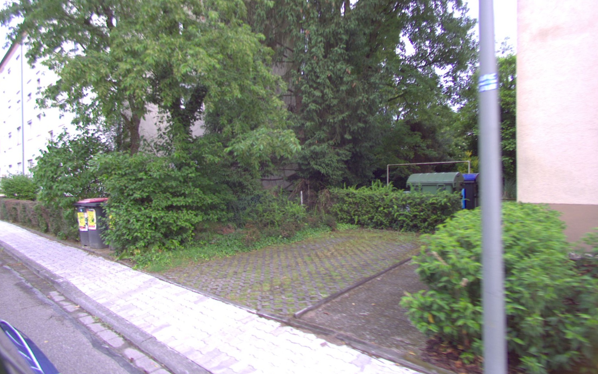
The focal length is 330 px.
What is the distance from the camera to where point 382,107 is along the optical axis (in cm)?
1070

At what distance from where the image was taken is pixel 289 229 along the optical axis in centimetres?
784

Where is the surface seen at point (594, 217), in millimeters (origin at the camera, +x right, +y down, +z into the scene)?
(4802, 482, 5535)

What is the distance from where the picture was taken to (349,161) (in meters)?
12.3

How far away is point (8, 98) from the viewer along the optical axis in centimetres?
2865

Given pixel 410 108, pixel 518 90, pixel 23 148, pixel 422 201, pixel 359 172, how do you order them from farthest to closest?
pixel 23 148 → pixel 410 108 → pixel 359 172 → pixel 422 201 → pixel 518 90

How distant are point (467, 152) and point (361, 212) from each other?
56.6 ft

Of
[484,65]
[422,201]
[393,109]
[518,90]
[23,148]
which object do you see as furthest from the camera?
[23,148]

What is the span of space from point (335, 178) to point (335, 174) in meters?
0.16

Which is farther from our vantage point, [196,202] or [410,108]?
[410,108]

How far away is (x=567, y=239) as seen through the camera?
269 cm

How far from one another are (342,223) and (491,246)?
13.6 ft

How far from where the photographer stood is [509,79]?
193 centimetres

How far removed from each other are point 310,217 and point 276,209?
0.98 meters

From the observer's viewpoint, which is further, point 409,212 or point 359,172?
point 359,172

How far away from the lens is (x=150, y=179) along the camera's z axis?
245 inches

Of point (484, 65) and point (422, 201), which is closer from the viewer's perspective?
point (484, 65)

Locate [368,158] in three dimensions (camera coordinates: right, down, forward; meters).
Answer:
(2.51, -0.99, 12.13)

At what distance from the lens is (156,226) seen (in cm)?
631

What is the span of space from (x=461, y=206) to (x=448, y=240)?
1408mm

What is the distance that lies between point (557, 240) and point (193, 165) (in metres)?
6.05

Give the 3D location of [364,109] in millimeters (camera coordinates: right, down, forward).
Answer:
(2015, -2301, 10193)

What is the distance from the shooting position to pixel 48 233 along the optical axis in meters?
9.90
